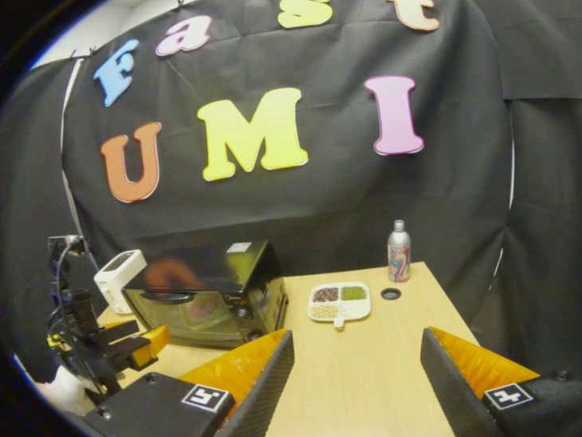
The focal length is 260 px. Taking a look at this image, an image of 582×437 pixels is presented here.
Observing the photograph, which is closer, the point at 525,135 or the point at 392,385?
the point at 392,385

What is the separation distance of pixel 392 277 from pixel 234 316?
44.2 cm

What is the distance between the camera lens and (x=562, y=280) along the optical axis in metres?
0.424

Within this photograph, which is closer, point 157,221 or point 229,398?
point 229,398

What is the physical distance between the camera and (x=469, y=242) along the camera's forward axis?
0.772 meters

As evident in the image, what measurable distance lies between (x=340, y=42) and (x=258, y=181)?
0.612m

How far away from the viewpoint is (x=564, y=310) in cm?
39.1

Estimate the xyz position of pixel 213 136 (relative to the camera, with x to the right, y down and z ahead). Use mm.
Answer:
(-276, -310, 802)

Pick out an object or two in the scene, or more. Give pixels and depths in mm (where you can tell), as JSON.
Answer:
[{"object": "metal bottle", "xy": [398, 251], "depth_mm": 618}, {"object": "oven", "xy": [207, 293], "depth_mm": 445}, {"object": "small black ring", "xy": [390, 293]}]

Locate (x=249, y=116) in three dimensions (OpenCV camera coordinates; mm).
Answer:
(-152, -376, 779)

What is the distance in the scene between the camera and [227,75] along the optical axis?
0.741 m

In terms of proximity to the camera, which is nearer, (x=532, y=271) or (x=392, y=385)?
(x=392, y=385)

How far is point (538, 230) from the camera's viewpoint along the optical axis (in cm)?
54.5

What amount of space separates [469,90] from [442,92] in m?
0.111

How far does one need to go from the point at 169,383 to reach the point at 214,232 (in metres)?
0.855

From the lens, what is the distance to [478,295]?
32.80 inches

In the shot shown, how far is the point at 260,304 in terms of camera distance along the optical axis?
0.469 m

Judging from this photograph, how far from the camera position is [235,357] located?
0.113m
